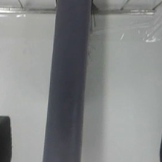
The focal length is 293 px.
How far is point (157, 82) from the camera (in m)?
0.34
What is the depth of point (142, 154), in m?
0.34
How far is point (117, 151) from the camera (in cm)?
33.2
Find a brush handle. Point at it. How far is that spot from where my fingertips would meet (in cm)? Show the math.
Where the fingertips would meet: pixel (87, 137), depth ~ 12.0 cm
Brush handle: pixel (72, 48), depth ~ 24.1 cm
Forward = object depth - fingertip depth = 24.1 - 12.0 = 12.1 cm
Right of the fingertips ~ -1.2 cm
Down from the fingertips ~ -4.2 cm
Total distance = sqrt(forward**2 + right**2 + down**2) = sqrt(12.1**2 + (-1.2)**2 + (-4.2)**2) = 12.9 cm
